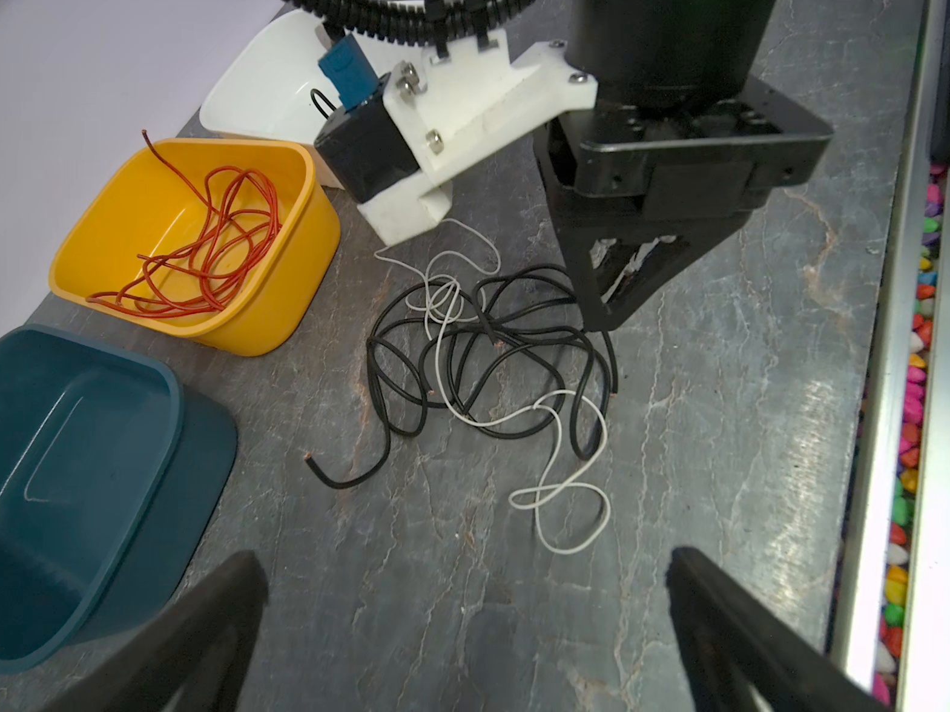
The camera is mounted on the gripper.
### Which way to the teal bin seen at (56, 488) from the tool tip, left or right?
Looks like left.

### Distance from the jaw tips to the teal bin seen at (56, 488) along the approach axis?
About 19.1 centimeters, forward only.

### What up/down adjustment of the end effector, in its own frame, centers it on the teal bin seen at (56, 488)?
The gripper should go 16.1 centimeters down.

